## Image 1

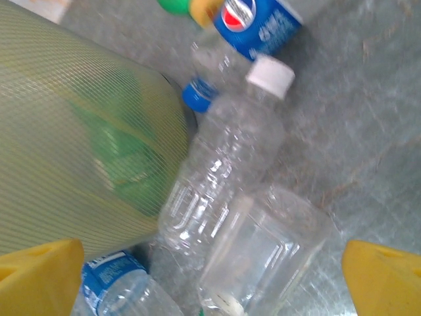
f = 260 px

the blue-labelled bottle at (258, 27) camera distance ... 6.9 inches
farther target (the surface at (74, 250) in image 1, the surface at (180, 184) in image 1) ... the surface at (180, 184) in image 1
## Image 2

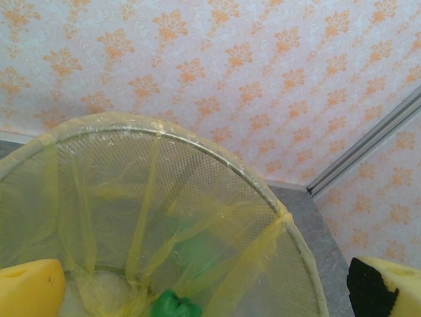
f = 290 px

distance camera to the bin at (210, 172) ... 12.2 inches
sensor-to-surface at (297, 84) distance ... 25.2 inches
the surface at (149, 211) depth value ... 13.7 inches
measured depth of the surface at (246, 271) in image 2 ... 12.0 inches
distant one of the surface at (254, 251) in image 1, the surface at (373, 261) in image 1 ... the surface at (254, 251) in image 1
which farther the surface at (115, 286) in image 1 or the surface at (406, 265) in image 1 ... the surface at (115, 286) in image 1
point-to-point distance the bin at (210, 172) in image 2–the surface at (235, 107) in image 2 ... 14.3 inches
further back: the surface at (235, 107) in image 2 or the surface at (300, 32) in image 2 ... the surface at (235, 107) in image 2
